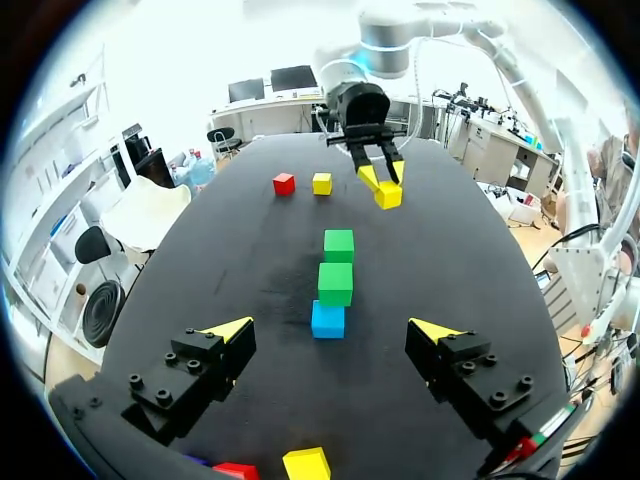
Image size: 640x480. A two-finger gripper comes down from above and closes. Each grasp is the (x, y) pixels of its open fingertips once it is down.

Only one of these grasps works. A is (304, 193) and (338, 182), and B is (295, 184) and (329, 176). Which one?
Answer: A

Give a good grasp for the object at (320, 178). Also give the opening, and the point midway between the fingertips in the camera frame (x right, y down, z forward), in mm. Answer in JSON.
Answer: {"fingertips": [[308, 193], [335, 183]], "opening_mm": 61, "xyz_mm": [-14, -108, 392]}

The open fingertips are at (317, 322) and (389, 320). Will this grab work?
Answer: No

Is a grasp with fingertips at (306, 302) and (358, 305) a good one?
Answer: Yes

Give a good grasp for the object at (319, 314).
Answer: [[303, 304], [362, 304]]

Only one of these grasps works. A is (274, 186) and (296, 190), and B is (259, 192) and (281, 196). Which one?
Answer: A

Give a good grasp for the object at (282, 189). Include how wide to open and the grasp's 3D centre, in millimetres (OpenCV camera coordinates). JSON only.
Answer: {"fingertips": [[267, 187], [303, 190]], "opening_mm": 80, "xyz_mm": [-88, -109, 395]}

